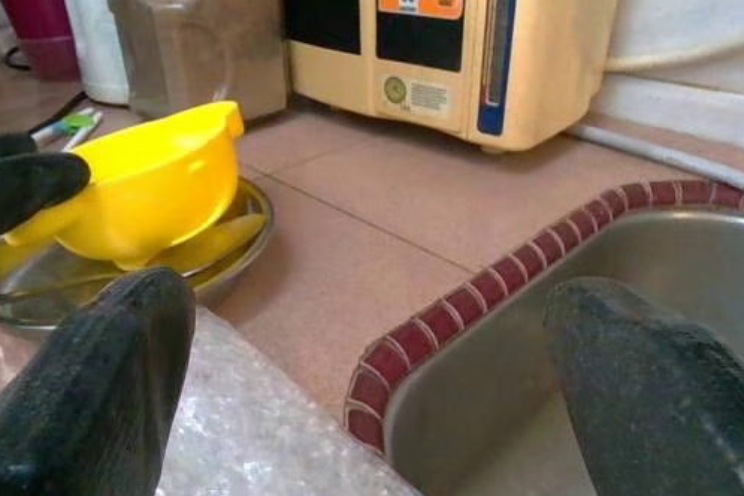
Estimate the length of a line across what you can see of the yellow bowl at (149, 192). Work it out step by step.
Physical span ≈ 11.3 cm
Edge pixels: (6, 240), (237, 163)
Apparent span = √((237 - 6)² + (240 - 163)²) = 243 px
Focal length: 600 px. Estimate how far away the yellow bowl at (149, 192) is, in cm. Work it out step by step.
Distance = focal length × physical span / apparent span = 600 × 11.3 / 243 = 27.9 cm
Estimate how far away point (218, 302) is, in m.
0.294
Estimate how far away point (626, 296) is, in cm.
8.8
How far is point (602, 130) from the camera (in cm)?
43.8
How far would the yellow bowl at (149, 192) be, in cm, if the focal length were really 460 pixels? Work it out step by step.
Distance = focal length × physical span / apparent span = 460 × 11.3 / 243 = 21.4 cm
